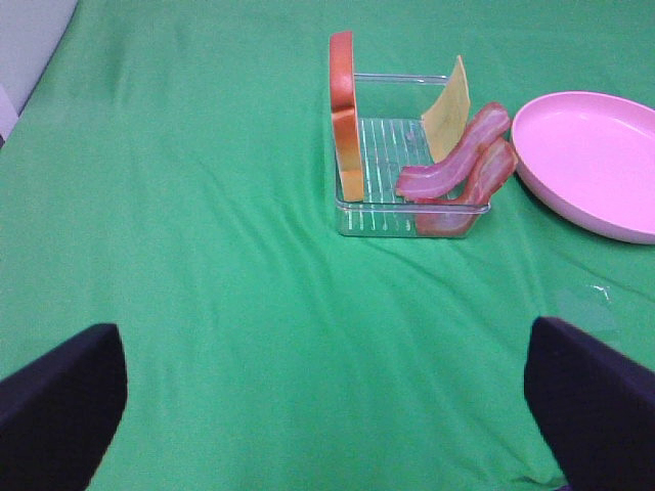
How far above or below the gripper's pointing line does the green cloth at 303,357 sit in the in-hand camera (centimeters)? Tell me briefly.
Nudge it 15.9 centimetres down.
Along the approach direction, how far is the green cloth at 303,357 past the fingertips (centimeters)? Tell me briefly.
The green cloth at 303,357 is 22.1 centimetres ahead.
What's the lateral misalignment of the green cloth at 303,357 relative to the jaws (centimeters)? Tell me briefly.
Best guess: 1.4 centimetres to the left.
